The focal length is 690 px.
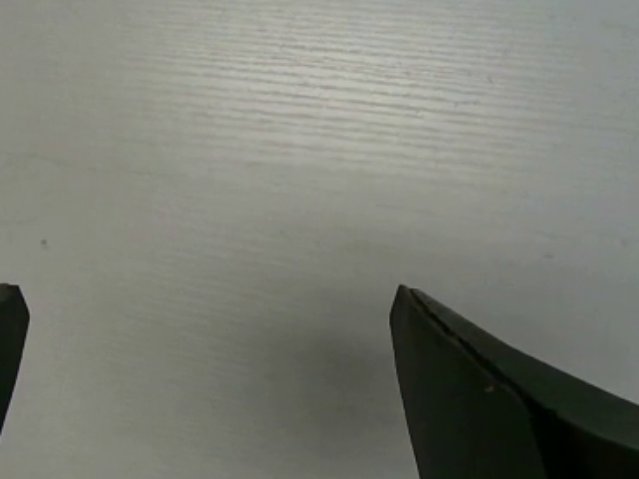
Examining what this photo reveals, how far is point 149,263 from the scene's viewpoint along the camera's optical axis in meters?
0.320

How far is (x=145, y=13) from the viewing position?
1.007 ft

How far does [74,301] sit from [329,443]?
0.140 metres

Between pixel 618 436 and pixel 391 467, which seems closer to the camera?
pixel 618 436

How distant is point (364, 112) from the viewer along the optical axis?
305 mm

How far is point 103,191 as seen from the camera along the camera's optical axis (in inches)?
12.50

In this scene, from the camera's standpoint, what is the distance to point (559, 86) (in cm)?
29.7

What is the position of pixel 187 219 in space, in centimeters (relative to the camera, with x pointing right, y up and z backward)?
(-6.2, 0.9, -31.6)

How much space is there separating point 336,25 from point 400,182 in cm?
7.5

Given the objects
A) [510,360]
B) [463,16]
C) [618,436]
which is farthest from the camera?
[463,16]

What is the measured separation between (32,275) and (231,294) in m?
0.101

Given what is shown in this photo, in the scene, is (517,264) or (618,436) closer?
(618,436)

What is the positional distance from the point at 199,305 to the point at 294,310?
45 millimetres

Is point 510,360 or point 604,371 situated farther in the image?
point 604,371

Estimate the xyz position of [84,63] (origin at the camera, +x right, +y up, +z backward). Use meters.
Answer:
(-0.111, 0.083, -0.312)

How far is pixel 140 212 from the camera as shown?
317mm

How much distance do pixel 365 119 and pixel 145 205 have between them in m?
0.109

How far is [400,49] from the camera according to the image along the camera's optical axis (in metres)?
0.301

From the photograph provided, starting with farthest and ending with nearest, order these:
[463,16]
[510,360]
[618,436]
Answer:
[463,16] → [510,360] → [618,436]

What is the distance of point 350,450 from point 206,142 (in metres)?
0.157

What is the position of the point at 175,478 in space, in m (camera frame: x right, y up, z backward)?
(-0.071, -0.117, -0.330)

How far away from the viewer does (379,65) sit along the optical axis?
0.302m

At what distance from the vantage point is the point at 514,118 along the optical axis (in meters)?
0.300
